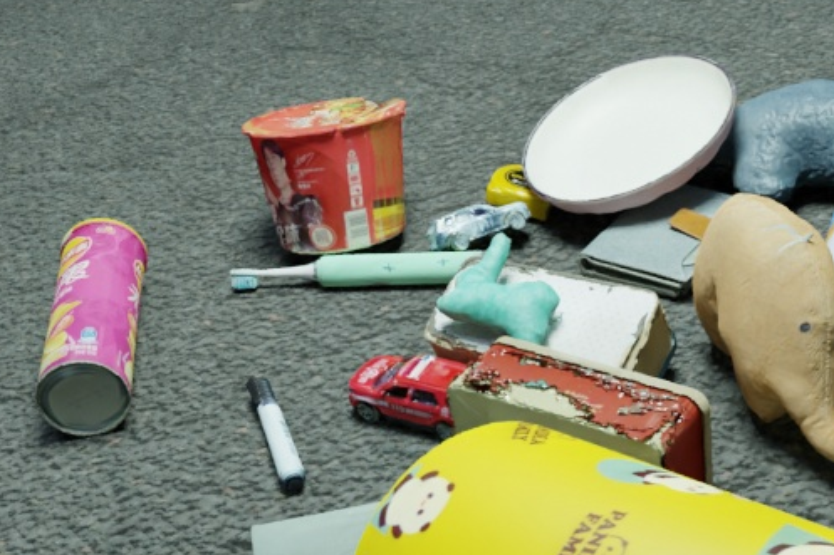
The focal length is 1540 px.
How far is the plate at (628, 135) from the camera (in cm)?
130.7
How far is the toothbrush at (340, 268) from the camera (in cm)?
127.0
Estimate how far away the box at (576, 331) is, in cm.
111.2
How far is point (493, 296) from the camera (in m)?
1.074
